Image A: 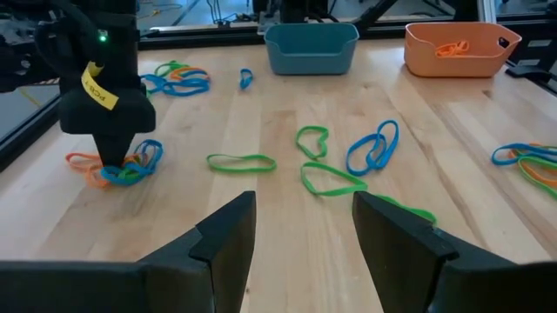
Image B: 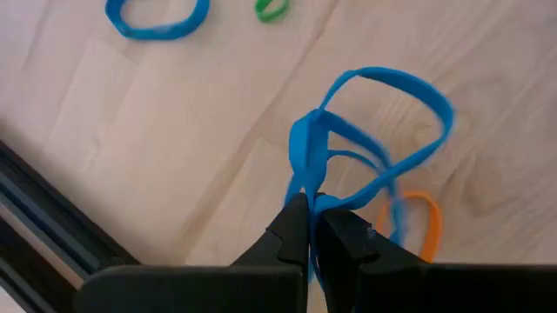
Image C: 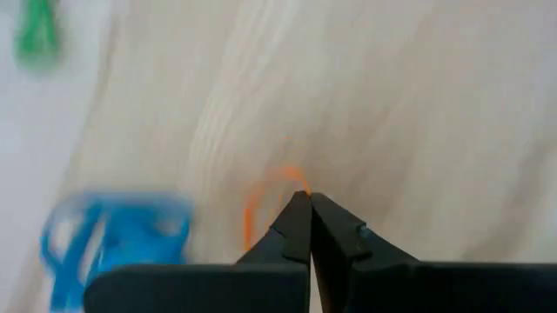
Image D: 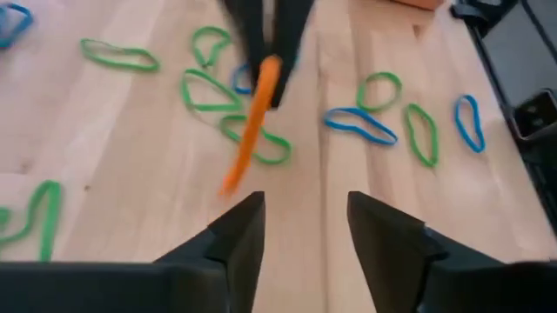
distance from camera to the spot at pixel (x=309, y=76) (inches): 12.4
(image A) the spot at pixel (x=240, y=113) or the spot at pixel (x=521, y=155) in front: spot at pixel (x=521, y=155)
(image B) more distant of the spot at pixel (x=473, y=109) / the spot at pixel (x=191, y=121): spot at pixel (x=191, y=121)
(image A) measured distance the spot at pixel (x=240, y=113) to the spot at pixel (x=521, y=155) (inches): 13.3
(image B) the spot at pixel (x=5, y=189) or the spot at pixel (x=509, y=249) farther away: spot at pixel (x=5, y=189)
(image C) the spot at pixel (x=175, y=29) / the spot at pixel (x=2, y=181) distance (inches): 4.1
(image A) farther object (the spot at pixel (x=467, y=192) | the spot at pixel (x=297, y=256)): spot at pixel (x=467, y=192)
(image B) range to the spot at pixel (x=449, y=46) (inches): 5.2
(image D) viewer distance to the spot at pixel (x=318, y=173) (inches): 10.1
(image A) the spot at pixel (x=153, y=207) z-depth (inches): 10.8
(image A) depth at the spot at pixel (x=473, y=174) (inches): 11.4
